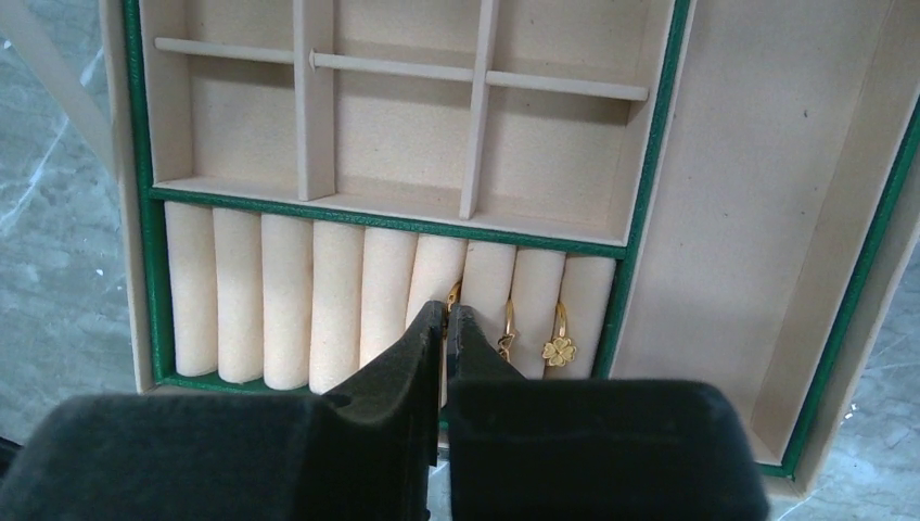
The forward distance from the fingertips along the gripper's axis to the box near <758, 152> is 35 millimeters.
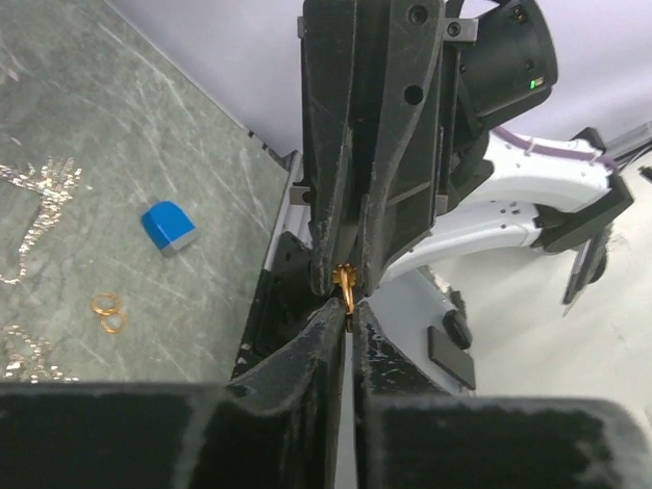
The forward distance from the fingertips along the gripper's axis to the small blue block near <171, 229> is 231 millimeters.
